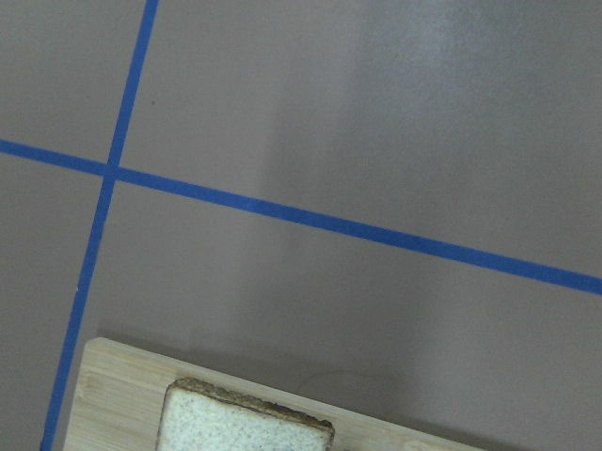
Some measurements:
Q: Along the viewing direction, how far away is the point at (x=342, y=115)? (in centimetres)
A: Its depth is about 29.9 centimetres.
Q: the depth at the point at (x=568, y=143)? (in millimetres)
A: That's 274 millimetres.
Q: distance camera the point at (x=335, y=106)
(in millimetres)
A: 300 millimetres.
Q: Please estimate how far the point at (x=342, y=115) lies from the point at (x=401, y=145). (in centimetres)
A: That's roughly 4.5 centimetres.
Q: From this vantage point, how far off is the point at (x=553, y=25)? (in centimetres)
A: About 27.8 centimetres.
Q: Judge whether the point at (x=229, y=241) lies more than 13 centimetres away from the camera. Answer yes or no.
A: Yes.
